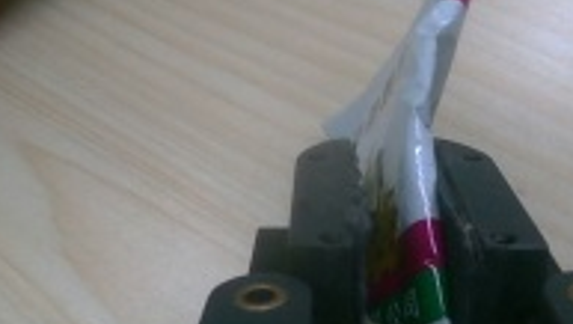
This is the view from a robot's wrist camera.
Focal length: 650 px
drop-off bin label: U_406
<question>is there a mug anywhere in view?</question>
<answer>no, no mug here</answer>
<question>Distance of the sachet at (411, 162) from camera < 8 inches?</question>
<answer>yes</answer>
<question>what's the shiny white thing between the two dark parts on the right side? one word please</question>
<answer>packet</answer>
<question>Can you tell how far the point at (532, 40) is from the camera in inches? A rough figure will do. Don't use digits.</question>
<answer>eight inches</answer>
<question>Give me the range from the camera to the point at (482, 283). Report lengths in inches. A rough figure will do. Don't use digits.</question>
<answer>three inches</answer>
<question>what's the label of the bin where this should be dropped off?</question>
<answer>it should go in the bin labelled U_406.</answer>
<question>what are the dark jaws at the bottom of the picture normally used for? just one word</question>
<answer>gripping</answer>
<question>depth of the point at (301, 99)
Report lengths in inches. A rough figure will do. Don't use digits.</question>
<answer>seven inches</answer>
